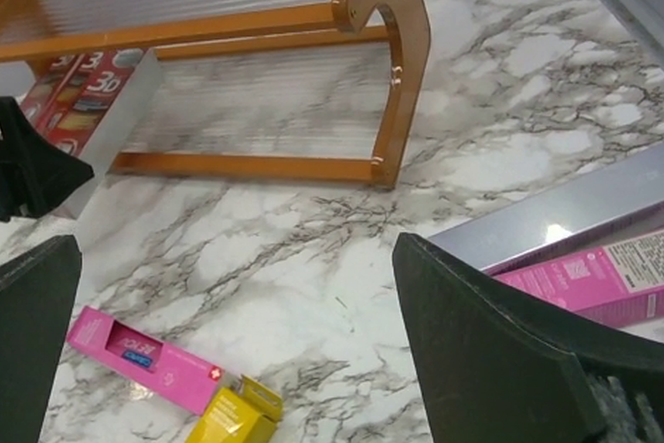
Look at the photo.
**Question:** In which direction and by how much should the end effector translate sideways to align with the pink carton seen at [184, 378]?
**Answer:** 4.6 cm to the left

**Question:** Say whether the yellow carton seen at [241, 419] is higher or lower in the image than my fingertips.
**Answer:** lower

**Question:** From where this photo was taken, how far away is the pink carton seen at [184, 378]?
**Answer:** 41.4 cm

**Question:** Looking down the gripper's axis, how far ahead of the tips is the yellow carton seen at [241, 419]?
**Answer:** 3.4 cm

